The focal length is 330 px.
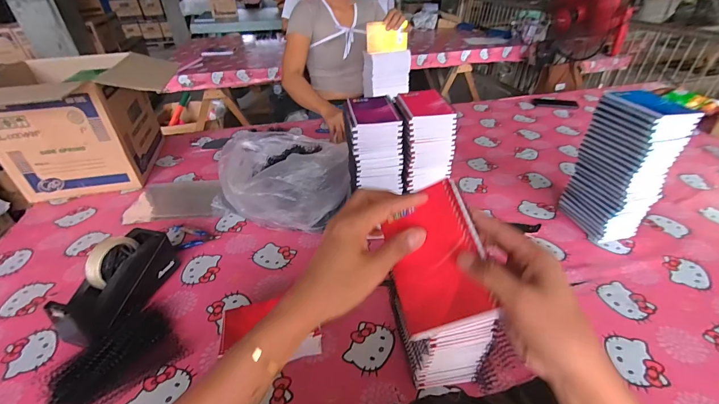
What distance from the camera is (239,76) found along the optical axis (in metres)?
2.185

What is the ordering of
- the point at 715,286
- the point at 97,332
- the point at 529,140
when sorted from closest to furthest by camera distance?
the point at 97,332, the point at 715,286, the point at 529,140

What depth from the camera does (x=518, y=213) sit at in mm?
834

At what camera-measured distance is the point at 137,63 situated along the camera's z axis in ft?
3.181

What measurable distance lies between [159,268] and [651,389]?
0.851 m

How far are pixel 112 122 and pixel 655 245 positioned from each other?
4.347 ft

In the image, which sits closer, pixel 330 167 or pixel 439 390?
pixel 439 390

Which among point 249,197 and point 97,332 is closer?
point 97,332

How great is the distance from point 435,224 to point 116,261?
0.587 m

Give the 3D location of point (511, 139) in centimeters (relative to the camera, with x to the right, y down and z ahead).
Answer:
(54.1, -22.3, 118.8)

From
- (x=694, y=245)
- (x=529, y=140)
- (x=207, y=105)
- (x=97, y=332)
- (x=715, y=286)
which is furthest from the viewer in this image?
(x=207, y=105)

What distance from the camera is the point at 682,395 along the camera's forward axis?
0.487 meters

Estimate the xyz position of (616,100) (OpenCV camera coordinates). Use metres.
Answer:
(0.503, -0.198, 0.655)

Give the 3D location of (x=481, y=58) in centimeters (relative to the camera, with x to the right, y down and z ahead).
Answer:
(91.8, -107.9, 251.1)

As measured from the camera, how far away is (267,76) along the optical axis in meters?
2.166

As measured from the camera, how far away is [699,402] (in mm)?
479

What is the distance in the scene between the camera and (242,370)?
0.880 feet

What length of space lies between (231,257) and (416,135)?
47.1 centimetres

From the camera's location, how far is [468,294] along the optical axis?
0.281 meters

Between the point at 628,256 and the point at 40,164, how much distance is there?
1.440 m

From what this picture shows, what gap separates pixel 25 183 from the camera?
35.70 inches

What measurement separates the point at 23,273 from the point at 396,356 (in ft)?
2.678

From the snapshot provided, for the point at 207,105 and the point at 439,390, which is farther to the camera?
the point at 207,105
